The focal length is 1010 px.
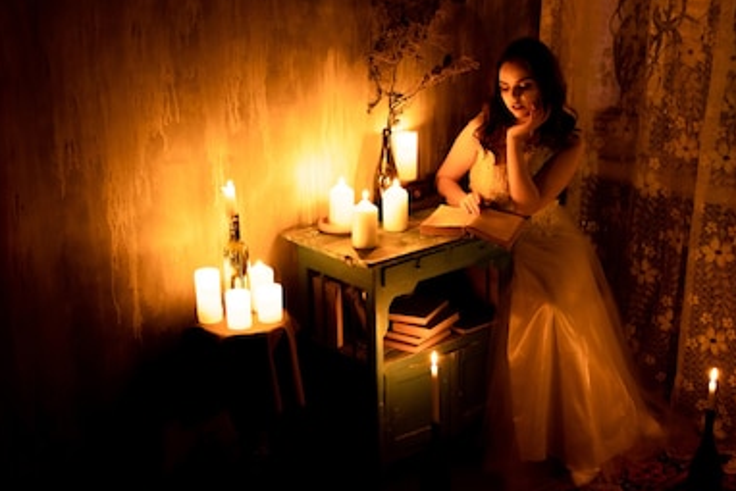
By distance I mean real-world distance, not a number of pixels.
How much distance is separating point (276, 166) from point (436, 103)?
2.48 ft

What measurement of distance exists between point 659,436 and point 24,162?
7.81 ft

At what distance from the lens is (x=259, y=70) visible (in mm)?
3286

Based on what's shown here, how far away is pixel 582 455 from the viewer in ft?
11.4

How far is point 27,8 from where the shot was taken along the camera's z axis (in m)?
2.74

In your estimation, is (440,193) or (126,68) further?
(440,193)

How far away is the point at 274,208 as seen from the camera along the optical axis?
3.46 m

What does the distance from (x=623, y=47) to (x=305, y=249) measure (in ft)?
4.53

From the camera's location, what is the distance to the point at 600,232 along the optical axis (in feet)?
13.2

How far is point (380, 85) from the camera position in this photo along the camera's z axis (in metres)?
3.62

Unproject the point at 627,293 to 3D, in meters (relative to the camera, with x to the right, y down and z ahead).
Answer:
(0.99, 0.18, 3.92)

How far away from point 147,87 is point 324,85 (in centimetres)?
69

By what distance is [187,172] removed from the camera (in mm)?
3187

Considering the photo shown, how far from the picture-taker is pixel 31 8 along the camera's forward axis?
275cm

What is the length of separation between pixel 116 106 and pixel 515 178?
1340mm

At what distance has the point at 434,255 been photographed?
3.40 m

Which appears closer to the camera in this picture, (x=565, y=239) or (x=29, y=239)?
(x=29, y=239)

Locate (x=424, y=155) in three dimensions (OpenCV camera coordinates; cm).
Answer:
(22, -35, 388)

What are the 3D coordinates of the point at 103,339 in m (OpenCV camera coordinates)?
(-0.83, 0.30, 3.13)

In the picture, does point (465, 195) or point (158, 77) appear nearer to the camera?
point (158, 77)

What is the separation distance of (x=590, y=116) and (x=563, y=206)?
1.23 feet
